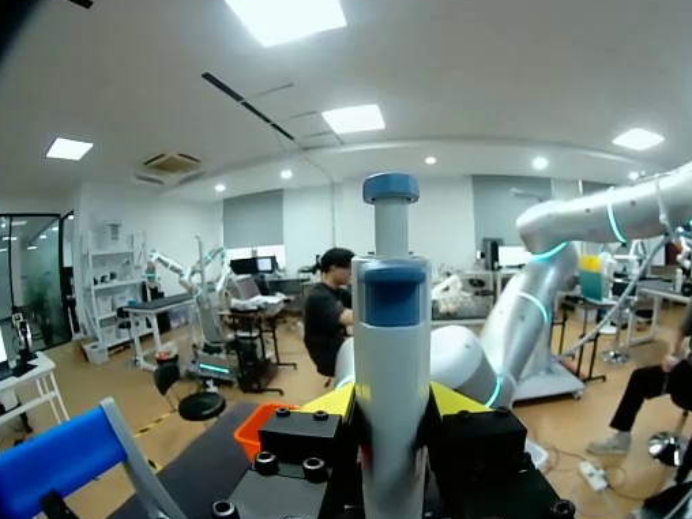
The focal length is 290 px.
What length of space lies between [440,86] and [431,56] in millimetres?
493

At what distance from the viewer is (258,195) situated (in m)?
5.721

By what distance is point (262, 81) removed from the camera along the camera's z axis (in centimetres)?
203.9

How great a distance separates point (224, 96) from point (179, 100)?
43.7 cm

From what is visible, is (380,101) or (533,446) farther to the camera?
(380,101)

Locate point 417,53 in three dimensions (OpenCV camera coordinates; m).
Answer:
(0.466, -1.572, 1.739)

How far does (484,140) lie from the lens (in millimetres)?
3287

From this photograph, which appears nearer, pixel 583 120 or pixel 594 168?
pixel 583 120

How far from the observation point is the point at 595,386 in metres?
1.565

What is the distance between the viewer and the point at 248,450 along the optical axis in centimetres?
44.9

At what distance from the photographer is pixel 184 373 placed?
256.1cm

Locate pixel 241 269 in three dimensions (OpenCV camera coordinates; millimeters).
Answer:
(-2162, 173, 5723)

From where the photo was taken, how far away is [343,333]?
180.4 cm

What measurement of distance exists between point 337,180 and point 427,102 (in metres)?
2.948

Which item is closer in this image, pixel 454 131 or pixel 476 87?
pixel 476 87

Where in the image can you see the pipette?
[391,387]

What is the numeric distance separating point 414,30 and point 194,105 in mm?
1999

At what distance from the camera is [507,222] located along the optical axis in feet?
15.689
